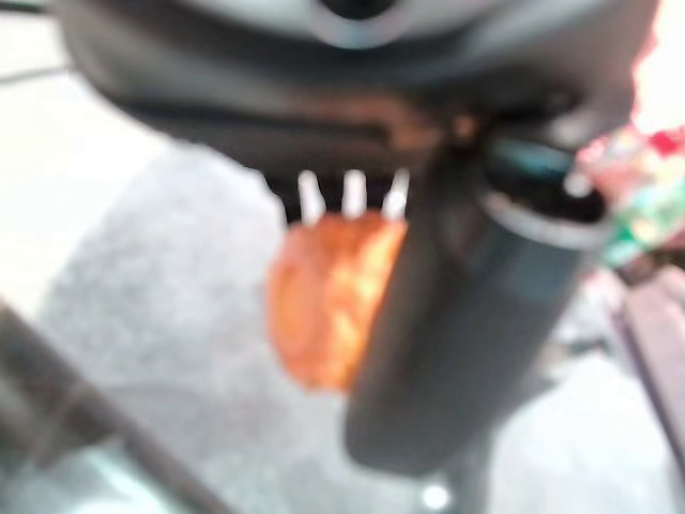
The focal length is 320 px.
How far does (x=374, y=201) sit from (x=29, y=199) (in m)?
0.565

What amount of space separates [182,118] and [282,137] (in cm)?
1.8

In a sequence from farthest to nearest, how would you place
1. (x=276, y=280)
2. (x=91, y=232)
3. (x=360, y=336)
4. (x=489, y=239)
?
(x=91, y=232), (x=276, y=280), (x=360, y=336), (x=489, y=239)

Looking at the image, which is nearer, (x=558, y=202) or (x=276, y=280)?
(x=558, y=202)

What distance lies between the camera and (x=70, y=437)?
0.395 feet

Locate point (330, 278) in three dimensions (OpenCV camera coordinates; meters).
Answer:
(-0.010, 0.003, 0.114)

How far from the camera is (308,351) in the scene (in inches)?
4.76

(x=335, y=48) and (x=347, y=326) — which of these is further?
(x=347, y=326)

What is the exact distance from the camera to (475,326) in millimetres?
50

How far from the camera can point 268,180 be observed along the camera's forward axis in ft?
0.389

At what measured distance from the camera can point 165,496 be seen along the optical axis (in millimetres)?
128

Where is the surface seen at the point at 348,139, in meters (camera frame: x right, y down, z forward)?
(-0.002, -0.024, 0.061)

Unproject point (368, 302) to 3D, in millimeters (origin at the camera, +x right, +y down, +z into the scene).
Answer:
(4, 11, 110)

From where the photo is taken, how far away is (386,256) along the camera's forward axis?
0.117 m

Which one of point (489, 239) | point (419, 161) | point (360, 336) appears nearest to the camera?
point (489, 239)

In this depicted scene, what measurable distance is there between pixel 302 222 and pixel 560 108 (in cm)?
11.3

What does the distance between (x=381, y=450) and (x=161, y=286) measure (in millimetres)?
496

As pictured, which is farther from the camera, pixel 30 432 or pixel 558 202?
pixel 30 432

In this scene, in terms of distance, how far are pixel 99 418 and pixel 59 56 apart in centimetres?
83.4

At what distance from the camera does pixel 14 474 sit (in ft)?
0.334

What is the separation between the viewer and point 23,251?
0.407 m

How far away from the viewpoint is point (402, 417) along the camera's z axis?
6.8 centimetres

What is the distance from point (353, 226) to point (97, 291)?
458mm
